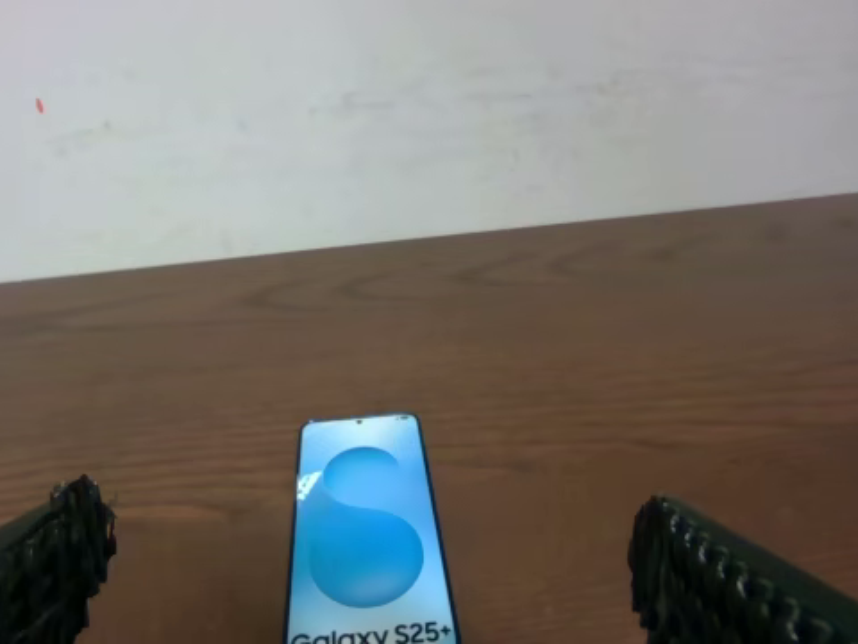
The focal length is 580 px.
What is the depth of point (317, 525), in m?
0.295
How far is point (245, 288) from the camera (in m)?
0.546
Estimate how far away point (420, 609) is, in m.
0.252
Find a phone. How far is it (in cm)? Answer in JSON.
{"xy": [370, 593], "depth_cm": 26.0}
